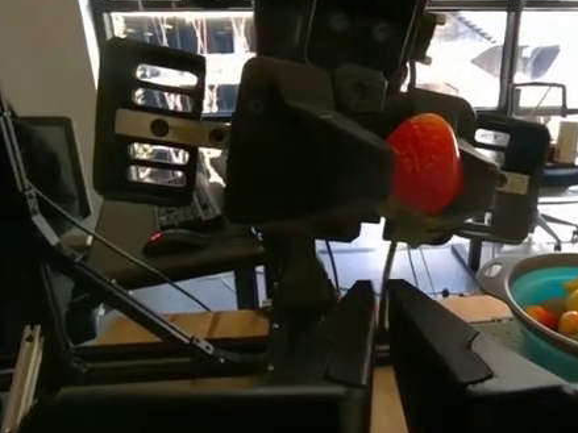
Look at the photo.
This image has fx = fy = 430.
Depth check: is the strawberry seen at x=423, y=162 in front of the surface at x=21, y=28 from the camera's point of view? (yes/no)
Yes.
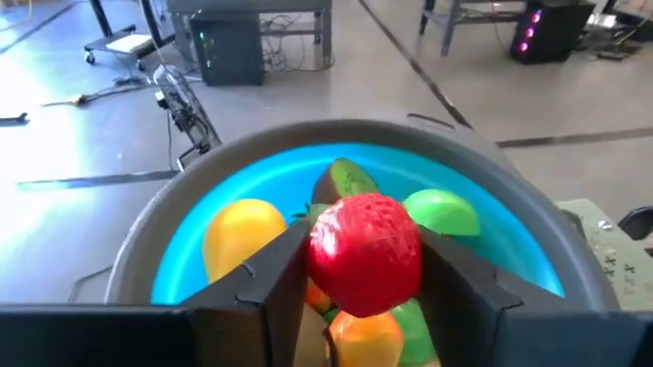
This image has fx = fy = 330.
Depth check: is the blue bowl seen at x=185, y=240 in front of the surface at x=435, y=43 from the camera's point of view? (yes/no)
Yes.
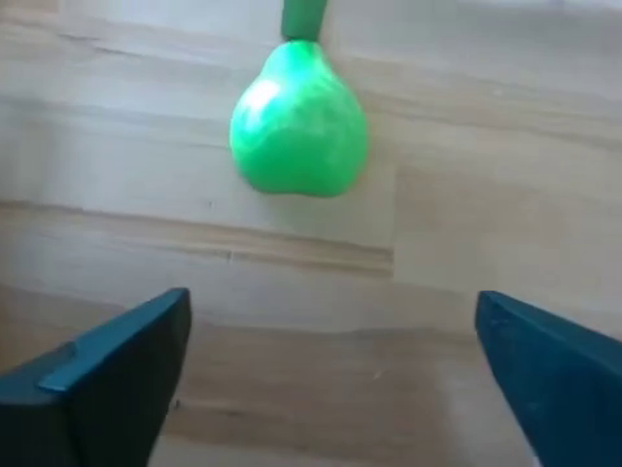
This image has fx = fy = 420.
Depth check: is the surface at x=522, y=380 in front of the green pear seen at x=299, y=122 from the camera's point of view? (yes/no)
Yes.
